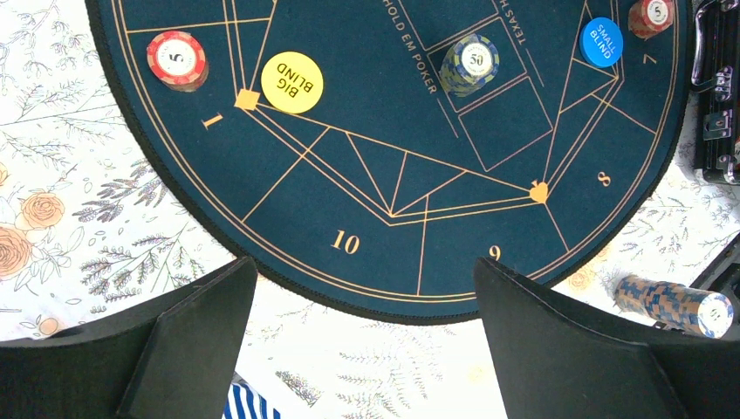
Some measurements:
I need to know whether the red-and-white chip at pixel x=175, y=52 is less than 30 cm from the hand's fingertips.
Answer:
Yes.
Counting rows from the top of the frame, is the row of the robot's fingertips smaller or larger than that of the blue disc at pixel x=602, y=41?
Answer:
Larger.
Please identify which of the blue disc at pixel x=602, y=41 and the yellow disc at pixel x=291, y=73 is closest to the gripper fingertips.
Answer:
The yellow disc.
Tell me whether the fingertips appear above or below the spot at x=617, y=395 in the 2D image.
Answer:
Above.
